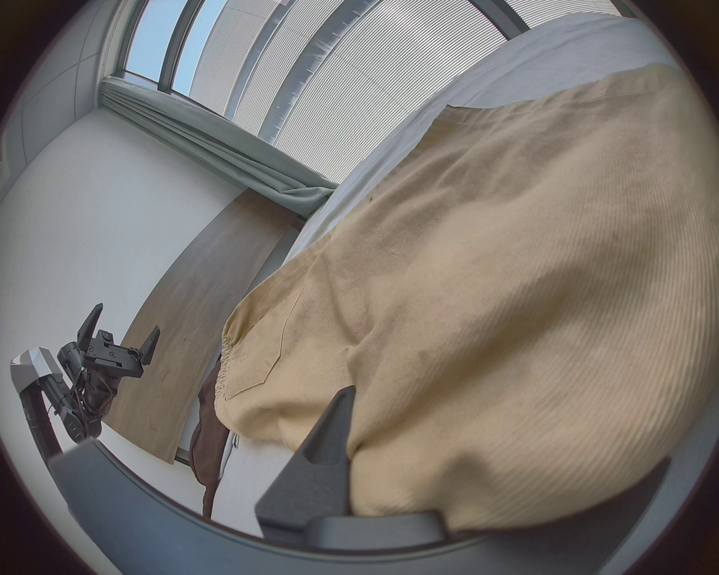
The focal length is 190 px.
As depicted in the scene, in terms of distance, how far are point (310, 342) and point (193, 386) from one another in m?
0.805

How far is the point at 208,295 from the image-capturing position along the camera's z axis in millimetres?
754

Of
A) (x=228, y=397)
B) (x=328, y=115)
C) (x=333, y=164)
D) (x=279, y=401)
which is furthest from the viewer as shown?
(x=333, y=164)

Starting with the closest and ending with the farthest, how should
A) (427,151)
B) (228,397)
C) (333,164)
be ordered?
(427,151) < (228,397) < (333,164)

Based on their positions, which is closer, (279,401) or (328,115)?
(279,401)

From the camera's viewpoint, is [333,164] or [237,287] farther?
[333,164]

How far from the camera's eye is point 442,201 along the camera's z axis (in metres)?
0.139

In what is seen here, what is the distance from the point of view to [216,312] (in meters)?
0.753

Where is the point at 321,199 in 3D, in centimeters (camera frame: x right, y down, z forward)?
(-21.0, -51.5, 105.6)

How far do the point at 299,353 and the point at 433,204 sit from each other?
7.08 inches

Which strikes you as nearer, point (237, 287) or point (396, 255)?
point (396, 255)

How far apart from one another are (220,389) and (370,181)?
465 mm

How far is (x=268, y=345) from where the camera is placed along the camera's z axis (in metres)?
0.231

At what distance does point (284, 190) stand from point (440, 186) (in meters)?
1.121

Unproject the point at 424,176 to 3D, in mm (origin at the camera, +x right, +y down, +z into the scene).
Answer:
(62, -105, 161)

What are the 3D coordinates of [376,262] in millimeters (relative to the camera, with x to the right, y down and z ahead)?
(16, -22, 160)

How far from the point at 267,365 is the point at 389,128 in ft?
3.703

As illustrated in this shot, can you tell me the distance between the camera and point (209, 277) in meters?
0.783

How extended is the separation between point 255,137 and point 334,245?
1123 millimetres

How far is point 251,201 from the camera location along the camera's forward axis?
106.8 cm

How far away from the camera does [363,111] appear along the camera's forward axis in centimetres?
77.3

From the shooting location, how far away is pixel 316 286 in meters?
0.216

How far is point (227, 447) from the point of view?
22.3 cm
